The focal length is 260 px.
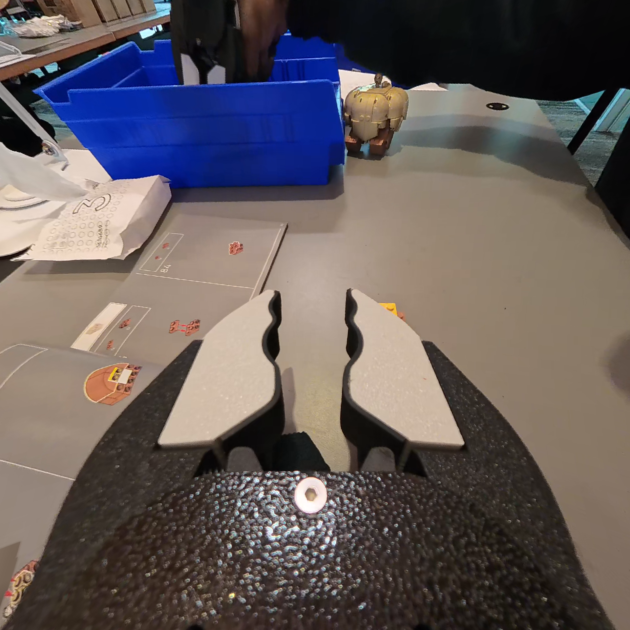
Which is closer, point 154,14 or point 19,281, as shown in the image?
point 19,281

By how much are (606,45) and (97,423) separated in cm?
51.6

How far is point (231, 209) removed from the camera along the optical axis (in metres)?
0.301

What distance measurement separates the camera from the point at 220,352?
8.7cm

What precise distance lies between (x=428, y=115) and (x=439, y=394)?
52.8 centimetres

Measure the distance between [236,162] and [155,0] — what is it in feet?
19.148

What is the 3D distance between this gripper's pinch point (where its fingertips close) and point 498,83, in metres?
0.380

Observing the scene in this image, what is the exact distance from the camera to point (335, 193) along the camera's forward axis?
1.029 ft

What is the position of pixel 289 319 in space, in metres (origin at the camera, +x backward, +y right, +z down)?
(-0.211, -0.020, 0.003)

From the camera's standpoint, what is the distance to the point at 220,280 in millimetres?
235

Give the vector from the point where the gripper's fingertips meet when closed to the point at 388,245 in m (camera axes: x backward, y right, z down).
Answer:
(-0.114, 0.072, -0.057)

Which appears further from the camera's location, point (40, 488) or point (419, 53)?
point (419, 53)

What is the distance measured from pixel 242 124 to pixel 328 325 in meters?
0.224

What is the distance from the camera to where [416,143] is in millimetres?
379

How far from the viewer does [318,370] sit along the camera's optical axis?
18.4 centimetres

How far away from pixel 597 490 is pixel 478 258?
0.580ft

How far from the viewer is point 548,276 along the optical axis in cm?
22.6

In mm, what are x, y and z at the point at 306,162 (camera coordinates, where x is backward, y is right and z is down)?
(-299, -10, -172)

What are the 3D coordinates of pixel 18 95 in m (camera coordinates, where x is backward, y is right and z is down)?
(-1.222, -1.373, -1.013)

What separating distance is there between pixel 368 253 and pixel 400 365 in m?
0.186

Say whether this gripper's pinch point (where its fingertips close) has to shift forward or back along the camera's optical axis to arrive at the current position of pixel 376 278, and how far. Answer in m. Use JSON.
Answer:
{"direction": "forward", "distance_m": 0.090}

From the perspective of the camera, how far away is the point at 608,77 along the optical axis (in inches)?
10.94

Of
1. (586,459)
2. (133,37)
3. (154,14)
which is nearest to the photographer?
(586,459)

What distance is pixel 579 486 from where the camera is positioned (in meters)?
0.140

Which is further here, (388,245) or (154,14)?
(154,14)

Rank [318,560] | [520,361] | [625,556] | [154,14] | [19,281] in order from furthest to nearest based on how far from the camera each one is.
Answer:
1. [154,14]
2. [19,281]
3. [520,361]
4. [625,556]
5. [318,560]

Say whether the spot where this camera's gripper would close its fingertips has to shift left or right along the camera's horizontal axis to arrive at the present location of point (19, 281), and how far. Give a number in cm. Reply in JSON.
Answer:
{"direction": "left", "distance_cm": 27.4}
